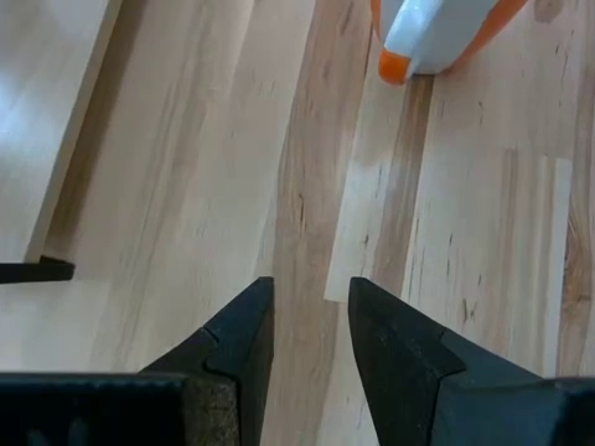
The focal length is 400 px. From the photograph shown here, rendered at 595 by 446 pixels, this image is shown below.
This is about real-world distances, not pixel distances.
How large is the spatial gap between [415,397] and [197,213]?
8.12 inches

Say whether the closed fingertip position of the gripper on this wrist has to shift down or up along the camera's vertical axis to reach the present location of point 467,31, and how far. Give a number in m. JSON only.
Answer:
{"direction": "up", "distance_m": 0.114}

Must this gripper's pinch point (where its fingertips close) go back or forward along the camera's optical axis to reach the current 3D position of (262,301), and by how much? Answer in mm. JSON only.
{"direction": "back", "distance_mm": 22}

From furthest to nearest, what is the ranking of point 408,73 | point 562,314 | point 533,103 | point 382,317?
point 533,103
point 562,314
point 408,73
point 382,317

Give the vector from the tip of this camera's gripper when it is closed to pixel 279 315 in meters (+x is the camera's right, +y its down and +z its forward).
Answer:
(-0.016, 0.034, 0.128)

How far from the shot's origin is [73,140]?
229 mm

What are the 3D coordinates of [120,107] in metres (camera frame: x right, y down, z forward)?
(-0.122, -0.080, 0.273)

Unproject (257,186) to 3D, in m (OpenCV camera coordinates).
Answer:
(-0.026, -0.023, 0.255)

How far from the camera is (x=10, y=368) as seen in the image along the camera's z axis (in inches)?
9.37

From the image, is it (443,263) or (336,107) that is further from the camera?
(336,107)

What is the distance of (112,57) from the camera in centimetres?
28.1

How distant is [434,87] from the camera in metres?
0.264

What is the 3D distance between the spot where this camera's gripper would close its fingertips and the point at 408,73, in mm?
138

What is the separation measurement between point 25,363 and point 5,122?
0.146 m

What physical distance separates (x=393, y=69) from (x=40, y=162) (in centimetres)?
19.6

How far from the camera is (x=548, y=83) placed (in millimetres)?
260

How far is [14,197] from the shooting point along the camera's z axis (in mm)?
215

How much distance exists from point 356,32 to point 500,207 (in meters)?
0.148

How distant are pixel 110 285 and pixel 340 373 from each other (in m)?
0.150

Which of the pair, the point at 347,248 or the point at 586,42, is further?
the point at 586,42

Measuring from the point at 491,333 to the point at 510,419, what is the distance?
205 millimetres

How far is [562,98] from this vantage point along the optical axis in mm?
257

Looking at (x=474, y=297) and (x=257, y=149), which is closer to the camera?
(x=474, y=297)

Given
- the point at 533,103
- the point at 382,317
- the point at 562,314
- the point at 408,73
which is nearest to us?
the point at 382,317

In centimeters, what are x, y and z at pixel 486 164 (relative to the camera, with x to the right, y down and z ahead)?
(11.6, -3.6, 25.1)

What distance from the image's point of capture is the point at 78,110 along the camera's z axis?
230 millimetres

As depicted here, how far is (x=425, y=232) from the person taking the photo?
0.244 meters
